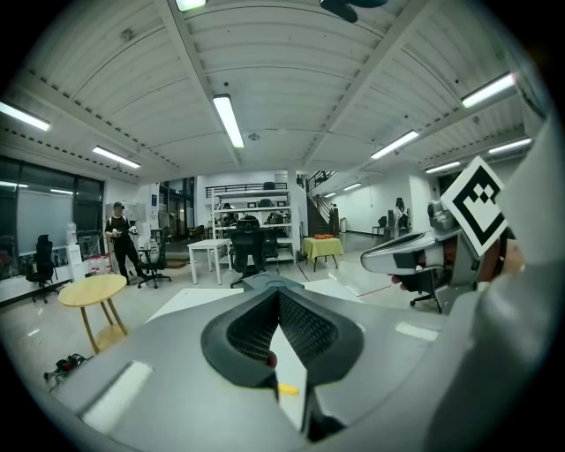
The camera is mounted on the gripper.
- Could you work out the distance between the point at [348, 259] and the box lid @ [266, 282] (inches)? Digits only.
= 132.2
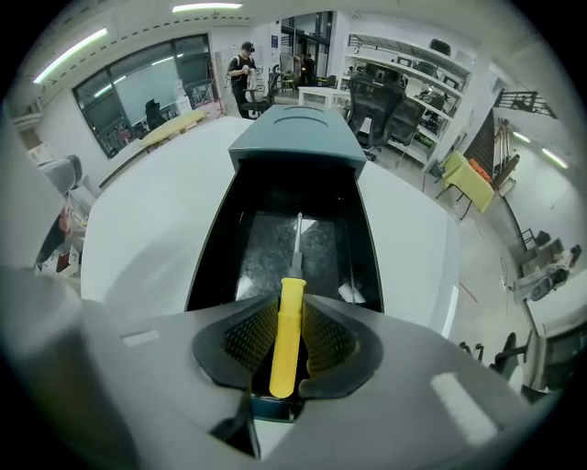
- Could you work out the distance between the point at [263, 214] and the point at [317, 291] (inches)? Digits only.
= 4.2
